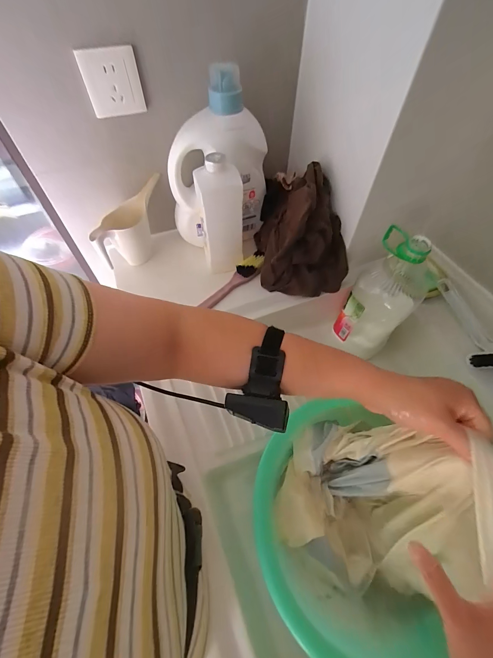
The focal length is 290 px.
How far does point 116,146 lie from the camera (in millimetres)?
544

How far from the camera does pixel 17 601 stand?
0.137m

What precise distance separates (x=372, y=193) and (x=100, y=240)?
20.13 inches

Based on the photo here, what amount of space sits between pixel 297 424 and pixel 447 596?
25.7cm

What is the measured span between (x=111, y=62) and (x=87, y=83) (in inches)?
2.08

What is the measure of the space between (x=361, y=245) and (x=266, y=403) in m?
0.455

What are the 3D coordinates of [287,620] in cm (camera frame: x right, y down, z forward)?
(5.1, 36.1, 35.8)

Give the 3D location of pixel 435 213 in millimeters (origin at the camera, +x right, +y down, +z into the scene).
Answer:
(370, -227, 567)

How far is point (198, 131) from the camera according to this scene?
1.625 ft

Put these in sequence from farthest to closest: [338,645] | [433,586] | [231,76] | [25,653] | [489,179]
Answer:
[489,179] → [231,76] → [338,645] → [433,586] → [25,653]

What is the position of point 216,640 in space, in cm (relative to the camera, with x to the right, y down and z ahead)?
(-3.5, 35.7, 33.1)

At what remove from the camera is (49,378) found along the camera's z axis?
0.207m

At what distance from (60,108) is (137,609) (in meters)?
0.664

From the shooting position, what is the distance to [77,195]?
579 mm

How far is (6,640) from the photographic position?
13.0 centimetres

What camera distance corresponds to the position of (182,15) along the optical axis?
1.093 feet

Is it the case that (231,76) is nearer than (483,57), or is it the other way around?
(483,57)

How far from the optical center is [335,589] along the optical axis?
0.424 m

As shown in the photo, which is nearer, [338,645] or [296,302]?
[338,645]

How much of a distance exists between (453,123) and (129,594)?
0.665 meters

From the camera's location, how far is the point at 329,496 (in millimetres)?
477

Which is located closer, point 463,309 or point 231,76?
point 231,76

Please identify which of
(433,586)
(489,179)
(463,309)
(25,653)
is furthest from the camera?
(463,309)
